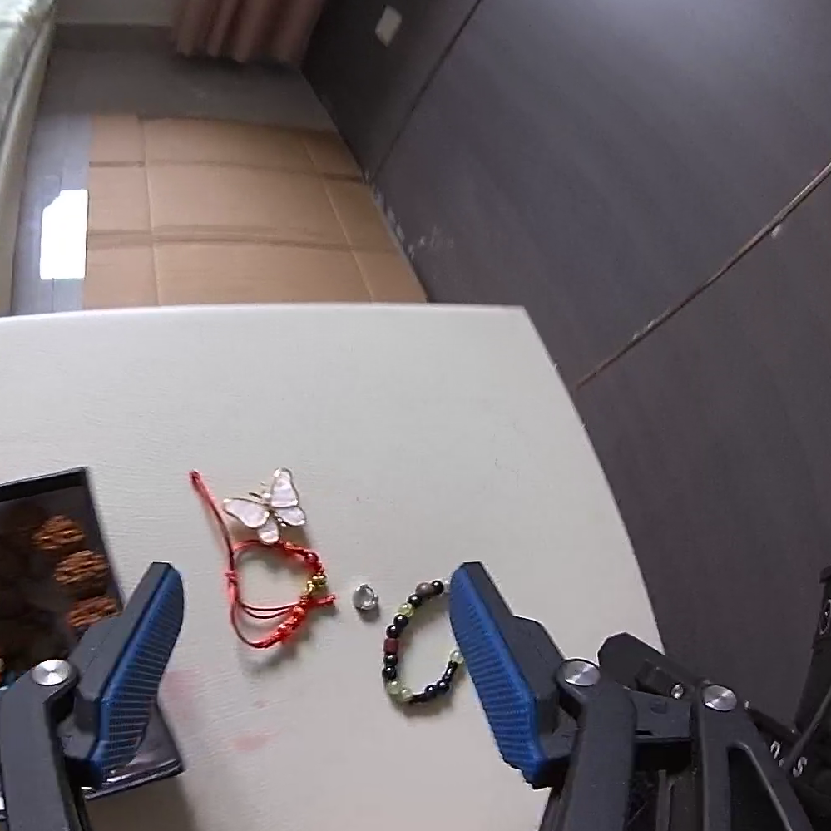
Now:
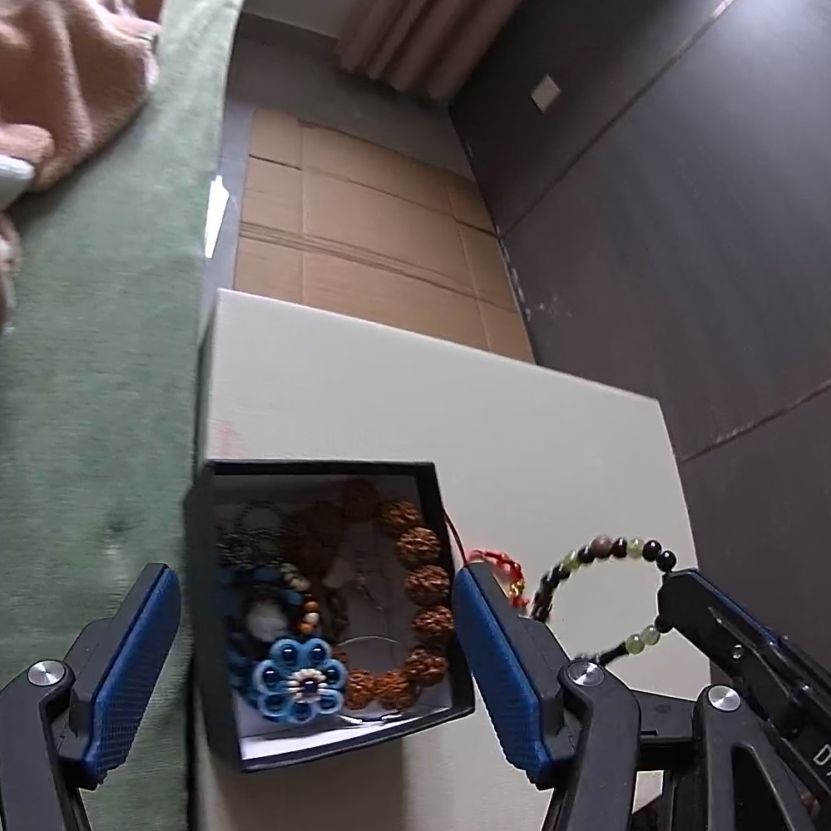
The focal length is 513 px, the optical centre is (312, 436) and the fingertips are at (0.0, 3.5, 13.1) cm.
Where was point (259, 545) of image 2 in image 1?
out of view
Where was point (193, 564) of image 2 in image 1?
out of view
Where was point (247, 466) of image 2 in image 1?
out of view
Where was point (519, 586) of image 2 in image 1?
[319, 584]
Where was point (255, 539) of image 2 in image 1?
out of view
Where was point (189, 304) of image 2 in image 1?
out of view
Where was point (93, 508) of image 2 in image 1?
out of view
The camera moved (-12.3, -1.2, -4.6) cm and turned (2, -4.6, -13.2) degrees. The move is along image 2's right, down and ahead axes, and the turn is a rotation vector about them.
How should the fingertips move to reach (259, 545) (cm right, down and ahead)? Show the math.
In image 1: out of view, so can't triangulate
Depth ≈ 21.6 cm
Right of the camera = (x − centre x) × depth ÷ focal length = (259 − 312) × 21.6 ÷ 513 = -2.2 cm
Down from the camera = (y − centre y) × depth ÷ focal length = (545 − 436) × 21.6 ÷ 513 = 4.6 cm
Offset = (right, down, depth) − fingertips = (-2.2, 4.6, 21.6) − (0.0, 3.5, 13.1) = (-2.2, 1.1, 8.5) cm
Would closing now pinch that exact spot? no
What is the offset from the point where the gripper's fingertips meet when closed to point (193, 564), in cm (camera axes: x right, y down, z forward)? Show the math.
In image 1: out of view, so can't triangulate
Depth ≈ 20.4 cm
Right of the camera ≈ -4.9 cm
Down from the camera ≈ 5.3 cm
Offset = (right, down, depth) − fingertips = (-4.9, 5.3, 20.4) − (0.0, 3.5, 13.1) = (-4.9, 1.8, 7.3) cm
Would closing now pinch that exact spot? no
